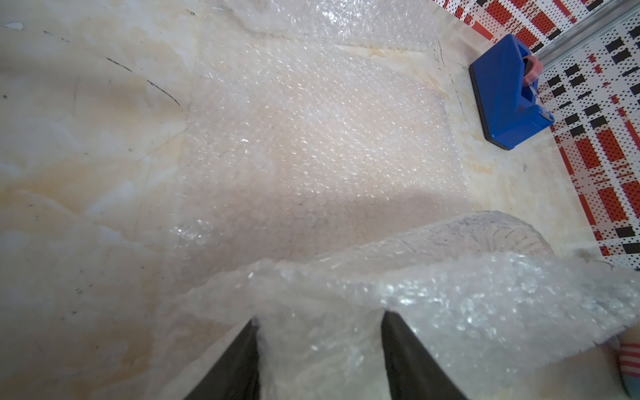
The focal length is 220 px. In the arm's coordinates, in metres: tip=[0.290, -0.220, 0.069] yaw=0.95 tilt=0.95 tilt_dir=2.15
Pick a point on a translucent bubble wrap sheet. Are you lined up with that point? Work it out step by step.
Translucent bubble wrap sheet: pixel (312, 138)
Going straight down, the gripper lands at: (281, 315)
Offset right in the image ≈ 0.016 m
Offset up in the image ≈ 0.128 m
Image right, in the arm's axes = (cos(yaw), sin(yaw)) = (cos(0.95), sin(0.95)) = (0.582, 0.813)
Image up, in the arm's axes = (-sin(yaw), cos(yaw)) = (-0.813, 0.582)
Move = offset right * image right + offset up * image up = 0.016 * (0.582, 0.813) + 0.128 * (-0.813, 0.582) = (-0.095, 0.088) m
Target = tip + move = (0.290, -0.220) + (-0.095, 0.088) = (0.195, -0.132) m
Length of the move = sqrt((-0.095)^2 + 0.088^2) = 0.129 m
Lined up (within 0.02 m)? 0.129 >= 0.02, so no
